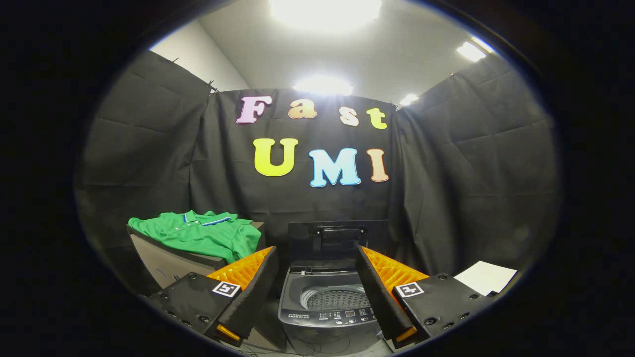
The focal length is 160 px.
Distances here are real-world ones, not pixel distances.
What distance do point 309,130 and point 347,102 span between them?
53.3cm

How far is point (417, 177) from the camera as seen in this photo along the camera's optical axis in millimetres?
1067

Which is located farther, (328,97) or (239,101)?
(328,97)

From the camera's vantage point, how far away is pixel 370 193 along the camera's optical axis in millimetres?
1175

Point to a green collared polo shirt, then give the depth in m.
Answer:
(201,233), 0.287 m

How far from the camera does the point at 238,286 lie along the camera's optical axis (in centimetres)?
6.4

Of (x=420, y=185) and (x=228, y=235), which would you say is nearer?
(x=228, y=235)

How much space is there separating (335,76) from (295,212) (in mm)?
2822

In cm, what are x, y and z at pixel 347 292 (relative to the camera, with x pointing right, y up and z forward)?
(9.2, -43.0, 44.6)

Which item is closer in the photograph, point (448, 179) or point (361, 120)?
point (448, 179)

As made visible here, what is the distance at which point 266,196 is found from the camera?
3.449 ft

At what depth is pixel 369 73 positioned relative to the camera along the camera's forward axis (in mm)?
2129

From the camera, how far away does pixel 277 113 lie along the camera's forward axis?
3.904 feet

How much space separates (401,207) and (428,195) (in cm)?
25.5

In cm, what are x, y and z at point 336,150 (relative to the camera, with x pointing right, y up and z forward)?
(11.5, 30.2, 119.6)

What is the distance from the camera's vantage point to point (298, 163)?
44.99 inches

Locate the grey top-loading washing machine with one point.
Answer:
(324, 307)

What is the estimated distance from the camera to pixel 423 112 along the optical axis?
1011mm

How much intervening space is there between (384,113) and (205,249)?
67.59 inches
